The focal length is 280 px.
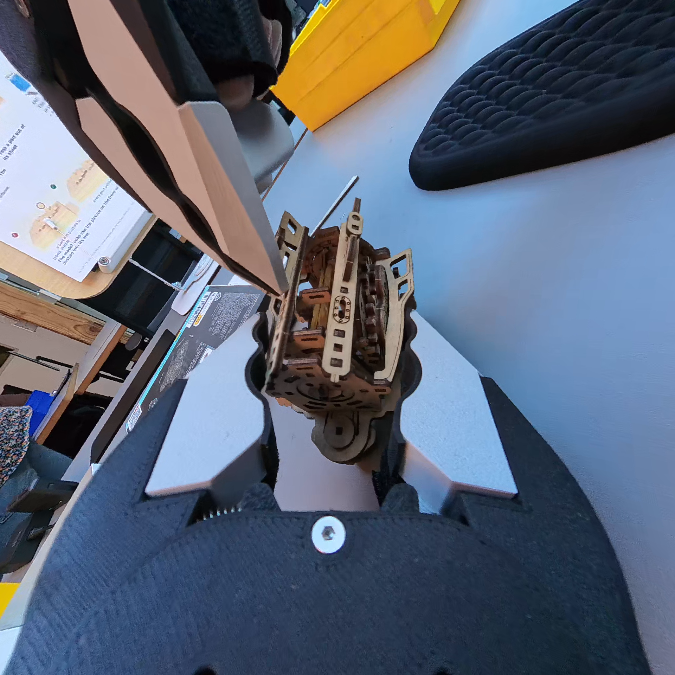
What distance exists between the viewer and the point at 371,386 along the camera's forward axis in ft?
0.356

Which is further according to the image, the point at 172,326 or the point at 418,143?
the point at 172,326

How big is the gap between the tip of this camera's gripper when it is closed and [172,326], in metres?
0.522

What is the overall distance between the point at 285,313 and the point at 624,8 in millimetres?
247

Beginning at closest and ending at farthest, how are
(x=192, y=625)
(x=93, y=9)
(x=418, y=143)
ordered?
(x=192, y=625) → (x=93, y=9) → (x=418, y=143)

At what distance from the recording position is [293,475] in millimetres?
177

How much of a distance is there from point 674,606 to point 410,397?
8.4 centimetres

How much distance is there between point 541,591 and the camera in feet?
0.143

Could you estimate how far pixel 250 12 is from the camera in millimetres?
91

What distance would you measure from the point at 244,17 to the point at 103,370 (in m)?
1.892

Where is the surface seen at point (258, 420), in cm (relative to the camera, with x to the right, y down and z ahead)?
(-2.1, 2.2, 7.6)

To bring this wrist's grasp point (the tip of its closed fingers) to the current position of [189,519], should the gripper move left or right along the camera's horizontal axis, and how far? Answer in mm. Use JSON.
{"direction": "left", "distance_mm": 29}

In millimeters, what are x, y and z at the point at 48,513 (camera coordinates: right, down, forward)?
(-493, 301, 483)

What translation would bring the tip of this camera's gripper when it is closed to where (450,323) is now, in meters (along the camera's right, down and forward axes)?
(0.062, 0.007, 0.001)

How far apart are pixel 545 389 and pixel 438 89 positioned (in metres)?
0.326

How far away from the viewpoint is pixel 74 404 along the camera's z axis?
156.5cm

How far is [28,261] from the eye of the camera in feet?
1.327

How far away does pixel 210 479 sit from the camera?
0.063 m

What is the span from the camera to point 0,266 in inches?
15.55

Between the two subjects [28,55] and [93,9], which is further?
[28,55]

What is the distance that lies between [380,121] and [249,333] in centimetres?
36.6

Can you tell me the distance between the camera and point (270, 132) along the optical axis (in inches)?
4.59

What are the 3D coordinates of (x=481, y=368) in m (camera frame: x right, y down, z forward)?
(0.067, 0.015, 0.133)

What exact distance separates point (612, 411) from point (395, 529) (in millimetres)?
96

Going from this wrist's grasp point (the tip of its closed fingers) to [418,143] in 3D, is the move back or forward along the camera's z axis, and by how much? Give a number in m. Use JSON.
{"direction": "forward", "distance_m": 0.076}

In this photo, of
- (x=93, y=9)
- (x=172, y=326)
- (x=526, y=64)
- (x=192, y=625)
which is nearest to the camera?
(x=192, y=625)

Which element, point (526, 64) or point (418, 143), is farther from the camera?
point (418, 143)
